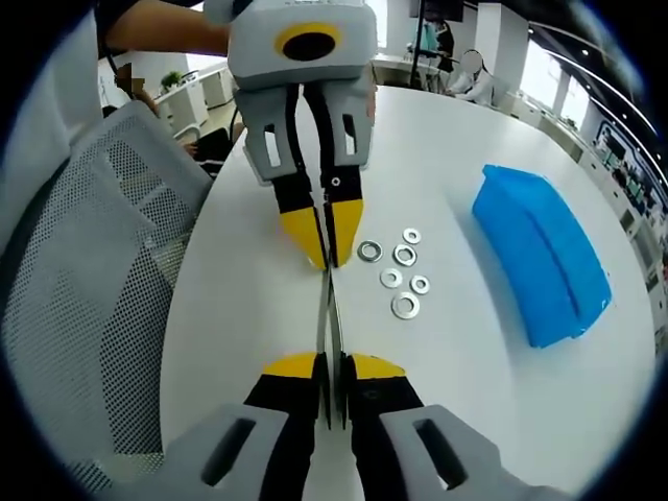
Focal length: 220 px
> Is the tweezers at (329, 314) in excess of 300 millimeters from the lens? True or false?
false
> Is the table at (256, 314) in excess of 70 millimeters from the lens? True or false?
true
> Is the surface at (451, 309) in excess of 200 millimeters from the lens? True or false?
false
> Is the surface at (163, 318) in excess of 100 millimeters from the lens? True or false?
true
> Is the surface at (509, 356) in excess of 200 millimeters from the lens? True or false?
false
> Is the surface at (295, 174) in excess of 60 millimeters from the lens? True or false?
true
